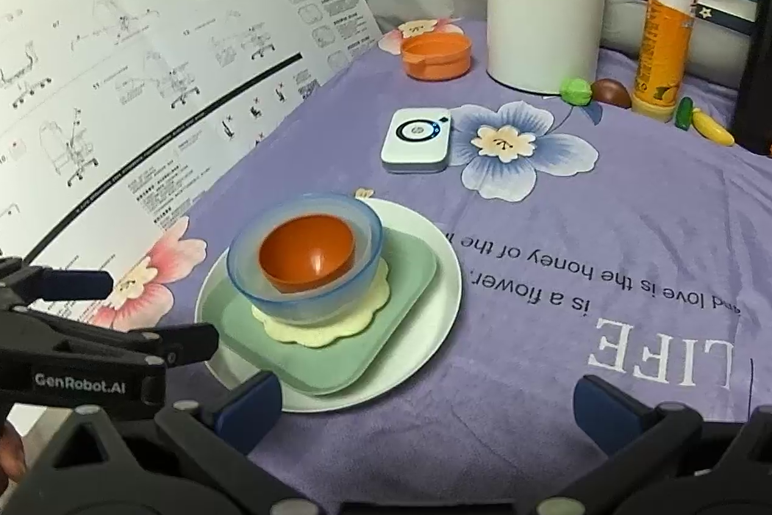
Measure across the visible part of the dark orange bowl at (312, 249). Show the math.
True span ≈ 6.6 cm
Opposite edges: (261, 269), (353, 235)
Apparent span = √((353 - 261)² + (269 - 235)²) = 98 px
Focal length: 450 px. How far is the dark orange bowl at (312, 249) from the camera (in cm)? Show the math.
Depth = focal length · true span / apparent span = 450 · 6.6 / 98 = 30.3 cm
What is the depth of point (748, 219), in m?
0.346
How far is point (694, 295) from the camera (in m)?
0.296
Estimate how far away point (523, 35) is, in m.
0.466
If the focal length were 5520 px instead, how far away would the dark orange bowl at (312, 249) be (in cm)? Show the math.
Depth = focal length · true span / apparent span = 5520 · 6.6 / 98 = 371.8 cm
